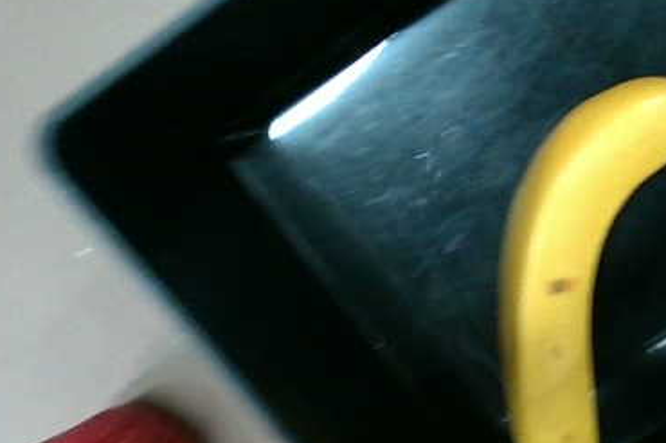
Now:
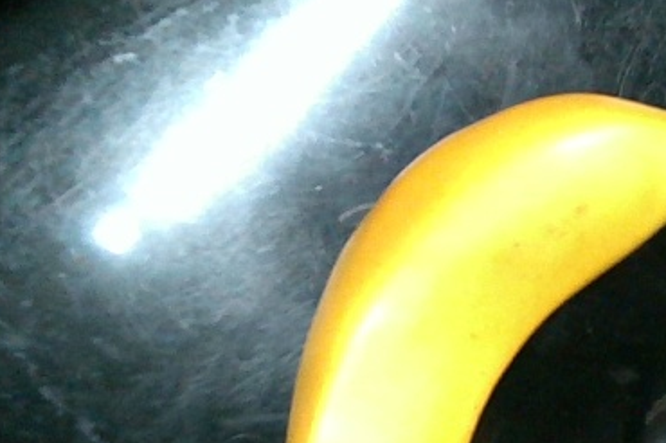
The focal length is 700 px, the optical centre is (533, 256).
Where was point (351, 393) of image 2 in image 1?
[569, 218]
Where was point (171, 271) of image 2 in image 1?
[466, 163]
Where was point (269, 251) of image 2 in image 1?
[514, 155]
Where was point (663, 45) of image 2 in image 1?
out of view
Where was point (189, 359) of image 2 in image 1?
[471, 209]
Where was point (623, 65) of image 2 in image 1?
out of view
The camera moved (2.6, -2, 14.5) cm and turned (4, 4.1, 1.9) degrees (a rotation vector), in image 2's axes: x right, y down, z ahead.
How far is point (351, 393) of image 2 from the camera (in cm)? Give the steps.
In image 1: (569, 218)
Lens distortion: small
Corrected for the turn = (569, 218) rotated by (-4, -4.1, -1.9) degrees = (518, 267)
Parallax in x = 518 - 351 = 167 px
Pixels from centre = 518 - 533 = -15 px
Depth = (focal length × move right - pixels from centre × move ahead) / parallax = (700 × 2.6 - (-15) × 14.5) / 167 = (1820 - (-217.5)) / 167 = 2037.5 / 167 = 12.2 cm
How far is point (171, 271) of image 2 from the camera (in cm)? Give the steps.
In image 1: (466, 163)
Lens distortion: small
Corrected for the turn = (466, 163) rotated by (-4, -4.1, -1.9) degrees = (413, 215)
Parallax in x = 413 - 171 = 242 px
Pixels from centre = 413 - 533 = -120 px
Depth = (focal length × move right - pixels from centre × move ahead) / parallax = (700 × 2.6 - (-120) × 14.5) / 242 = (1820 - (-1740)) / 242 = 3560 / 242 = 14.7 cm
